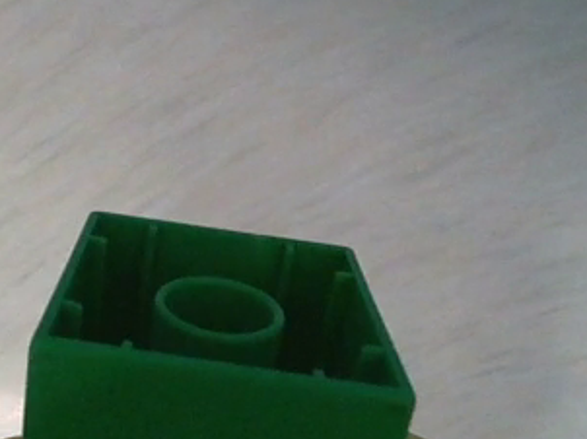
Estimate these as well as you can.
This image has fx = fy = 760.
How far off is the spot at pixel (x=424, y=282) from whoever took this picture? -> It's roughly 27.3 centimetres from the lens.
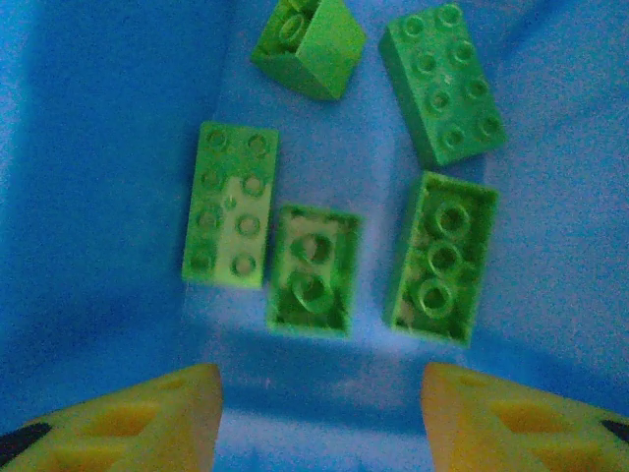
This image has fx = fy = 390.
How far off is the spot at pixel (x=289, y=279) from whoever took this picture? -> It's roughly 15.1 centimetres from the lens.
